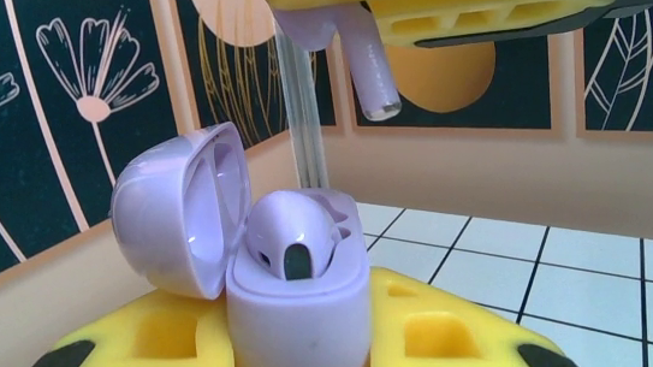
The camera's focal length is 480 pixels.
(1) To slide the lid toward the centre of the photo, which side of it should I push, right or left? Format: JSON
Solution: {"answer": "left"}
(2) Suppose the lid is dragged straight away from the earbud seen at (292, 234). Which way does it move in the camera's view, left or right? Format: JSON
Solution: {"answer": "left"}
